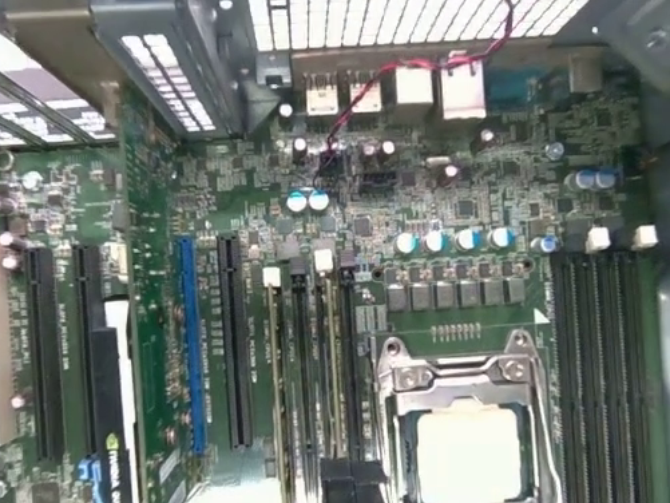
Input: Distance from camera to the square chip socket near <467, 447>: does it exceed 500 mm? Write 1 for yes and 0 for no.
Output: 0
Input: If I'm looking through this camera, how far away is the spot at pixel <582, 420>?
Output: 232 mm
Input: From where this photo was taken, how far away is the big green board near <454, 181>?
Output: 237 mm
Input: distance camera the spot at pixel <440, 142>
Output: 237 mm
